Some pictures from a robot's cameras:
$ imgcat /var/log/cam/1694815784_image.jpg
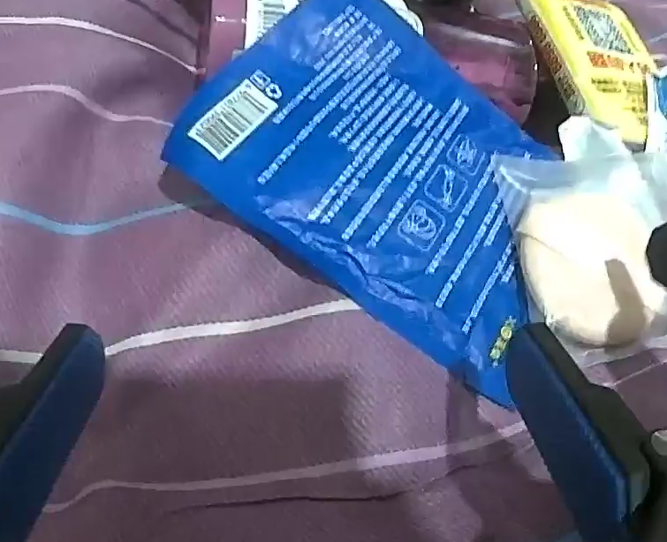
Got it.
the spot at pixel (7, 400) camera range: 81 millimetres
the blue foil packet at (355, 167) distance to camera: 155 millimetres
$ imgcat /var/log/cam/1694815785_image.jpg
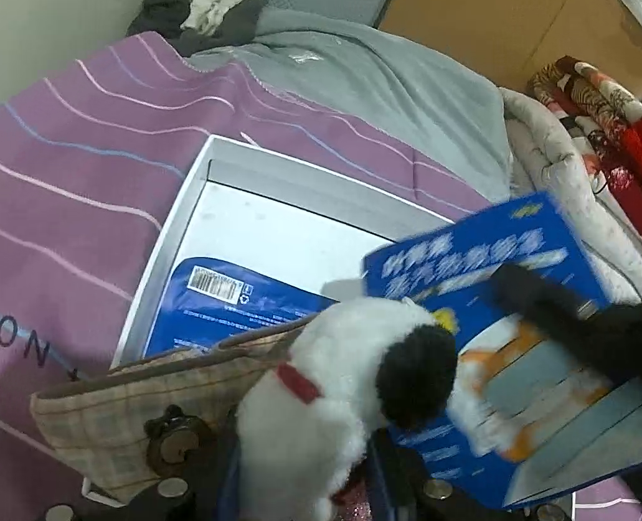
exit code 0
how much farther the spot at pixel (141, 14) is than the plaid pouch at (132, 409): 449 millimetres
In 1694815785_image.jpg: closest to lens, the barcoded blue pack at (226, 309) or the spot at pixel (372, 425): the spot at pixel (372, 425)
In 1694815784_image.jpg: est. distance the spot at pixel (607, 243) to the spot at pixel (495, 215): 39 millimetres
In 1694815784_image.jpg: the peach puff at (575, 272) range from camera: 154 millimetres
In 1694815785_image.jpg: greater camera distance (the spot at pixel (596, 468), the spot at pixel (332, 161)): the spot at pixel (332, 161)
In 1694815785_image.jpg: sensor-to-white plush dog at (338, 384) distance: 89 millimetres
